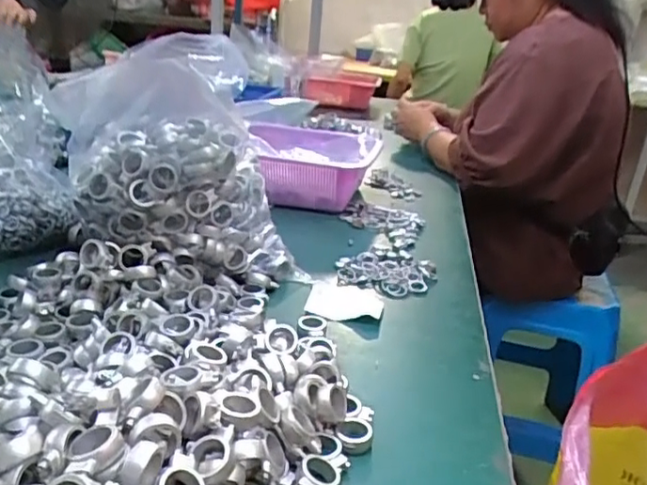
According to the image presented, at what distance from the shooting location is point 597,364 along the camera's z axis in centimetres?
120.2

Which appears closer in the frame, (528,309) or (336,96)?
(528,309)

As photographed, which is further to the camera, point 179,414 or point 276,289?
point 276,289

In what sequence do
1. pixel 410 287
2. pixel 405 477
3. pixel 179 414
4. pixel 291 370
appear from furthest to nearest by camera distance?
pixel 410 287, pixel 291 370, pixel 405 477, pixel 179 414

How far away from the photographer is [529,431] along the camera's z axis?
120.8 centimetres

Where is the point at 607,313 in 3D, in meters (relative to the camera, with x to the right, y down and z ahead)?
(0.557, 0.139, 1.138)

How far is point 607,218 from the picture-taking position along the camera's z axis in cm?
105.7

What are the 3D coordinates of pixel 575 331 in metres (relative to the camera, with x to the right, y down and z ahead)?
(0.502, 0.177, 1.159)

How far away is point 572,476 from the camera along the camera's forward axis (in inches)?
22.42

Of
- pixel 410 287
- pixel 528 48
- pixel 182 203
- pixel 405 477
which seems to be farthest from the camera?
pixel 528 48

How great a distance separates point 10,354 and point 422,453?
30.6 cm

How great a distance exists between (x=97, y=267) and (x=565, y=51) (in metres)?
0.713

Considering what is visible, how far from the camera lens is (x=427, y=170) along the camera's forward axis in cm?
103.9

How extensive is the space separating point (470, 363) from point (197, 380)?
0.824 ft

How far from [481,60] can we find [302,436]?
5.273ft

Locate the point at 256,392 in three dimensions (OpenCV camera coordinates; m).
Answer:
(-0.042, 0.093, 0.359)

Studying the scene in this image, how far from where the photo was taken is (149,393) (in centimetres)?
31.8

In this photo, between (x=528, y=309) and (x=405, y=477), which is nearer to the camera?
(x=405, y=477)

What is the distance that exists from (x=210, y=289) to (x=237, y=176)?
0.133 m

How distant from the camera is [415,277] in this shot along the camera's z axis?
628mm

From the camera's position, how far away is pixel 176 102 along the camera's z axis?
0.572 m

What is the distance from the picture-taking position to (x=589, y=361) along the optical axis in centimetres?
120.3

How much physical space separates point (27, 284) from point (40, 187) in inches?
6.52
